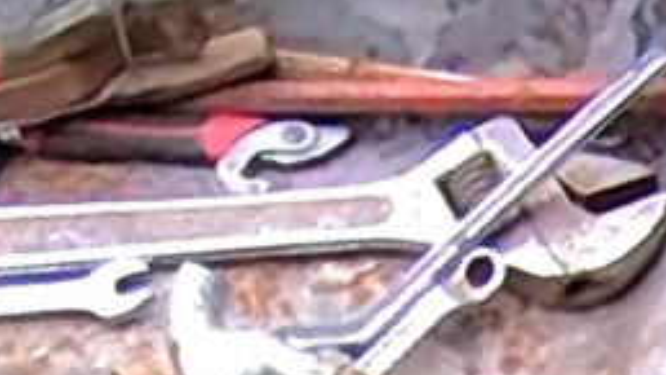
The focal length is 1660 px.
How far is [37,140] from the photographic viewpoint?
0.63 meters

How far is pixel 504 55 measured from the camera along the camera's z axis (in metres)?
0.61

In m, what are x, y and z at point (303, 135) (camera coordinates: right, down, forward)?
(-0.011, -0.019, 0.621)

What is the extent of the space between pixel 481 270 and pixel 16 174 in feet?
0.63

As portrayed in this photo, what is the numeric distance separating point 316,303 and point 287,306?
0.033 ft

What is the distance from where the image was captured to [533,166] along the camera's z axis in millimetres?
568

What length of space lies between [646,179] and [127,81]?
192mm

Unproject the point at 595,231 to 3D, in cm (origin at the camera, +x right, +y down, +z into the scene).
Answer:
(8.9, 1.5, 56.2)

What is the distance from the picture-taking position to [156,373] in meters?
0.57

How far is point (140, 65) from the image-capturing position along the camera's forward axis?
2.011 feet

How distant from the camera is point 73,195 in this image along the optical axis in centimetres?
63.8

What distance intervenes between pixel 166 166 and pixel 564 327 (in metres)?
0.17

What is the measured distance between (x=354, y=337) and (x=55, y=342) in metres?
0.11

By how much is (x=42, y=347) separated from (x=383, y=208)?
0.420 ft

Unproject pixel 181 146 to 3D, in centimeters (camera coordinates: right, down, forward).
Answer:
(-5.7, -1.6, 62.9)

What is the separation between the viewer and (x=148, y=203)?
0.63m

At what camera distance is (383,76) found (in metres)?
0.62

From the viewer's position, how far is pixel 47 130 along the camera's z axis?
2.042 ft
